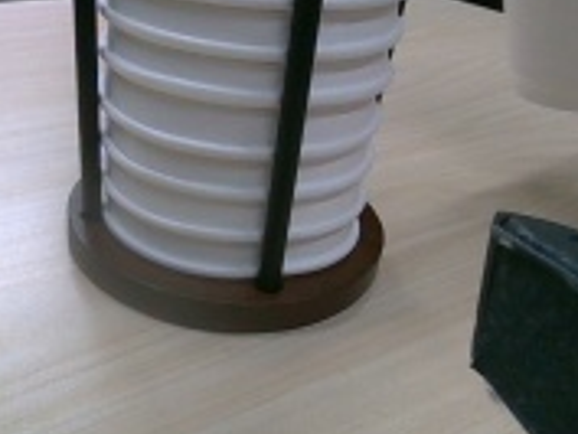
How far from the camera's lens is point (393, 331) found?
222 millimetres

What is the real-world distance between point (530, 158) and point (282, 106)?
0.209 m

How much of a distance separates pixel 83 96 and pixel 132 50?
0.027m

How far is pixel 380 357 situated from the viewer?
21.0 cm

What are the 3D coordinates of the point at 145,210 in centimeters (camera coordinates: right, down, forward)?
(-4.2, -0.2, 20.4)

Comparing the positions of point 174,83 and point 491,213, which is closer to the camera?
point 174,83

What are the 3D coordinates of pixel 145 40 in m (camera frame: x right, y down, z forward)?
(-0.038, -0.047, 0.183)

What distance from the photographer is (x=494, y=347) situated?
0.338 feet

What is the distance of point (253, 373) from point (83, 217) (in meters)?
0.076

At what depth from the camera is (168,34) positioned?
0.580 ft

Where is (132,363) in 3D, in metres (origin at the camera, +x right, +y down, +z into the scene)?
(-0.042, 0.040, 0.188)

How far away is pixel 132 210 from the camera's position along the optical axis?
8.11 inches

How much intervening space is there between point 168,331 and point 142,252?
25mm

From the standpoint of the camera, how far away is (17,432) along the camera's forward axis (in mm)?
161

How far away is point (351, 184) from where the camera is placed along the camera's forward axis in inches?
8.37

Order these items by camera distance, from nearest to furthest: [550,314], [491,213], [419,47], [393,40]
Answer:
[550,314] → [393,40] → [491,213] → [419,47]

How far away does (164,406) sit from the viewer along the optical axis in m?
0.177

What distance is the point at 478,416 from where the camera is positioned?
19.7cm

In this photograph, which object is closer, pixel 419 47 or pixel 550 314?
pixel 550 314

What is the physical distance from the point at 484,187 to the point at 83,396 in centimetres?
20.5

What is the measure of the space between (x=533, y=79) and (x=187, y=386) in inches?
7.24

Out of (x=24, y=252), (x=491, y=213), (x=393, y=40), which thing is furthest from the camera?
(x=491, y=213)

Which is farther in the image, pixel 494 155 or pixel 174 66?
pixel 494 155
